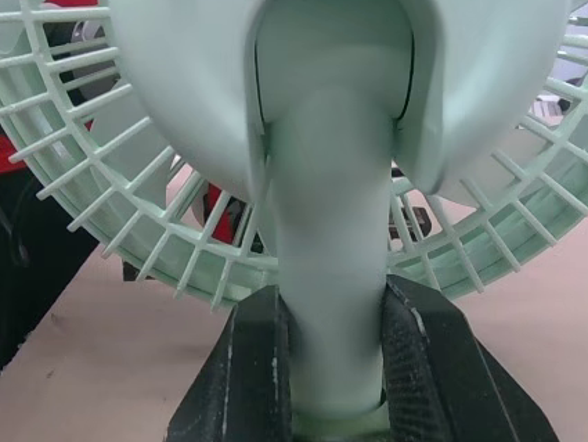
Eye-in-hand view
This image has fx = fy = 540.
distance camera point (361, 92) 6.8 cm
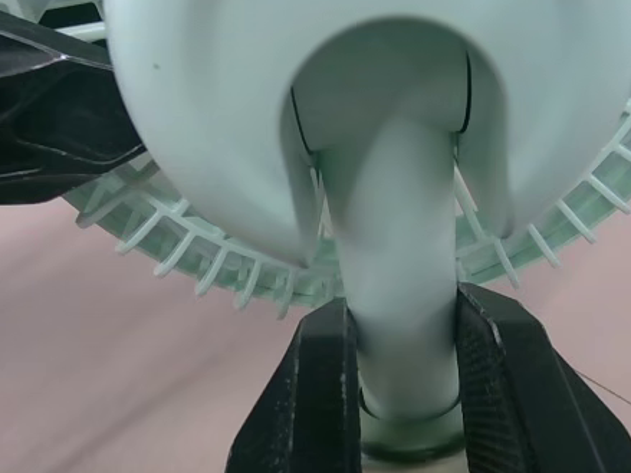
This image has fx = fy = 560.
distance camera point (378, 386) 9.3 cm
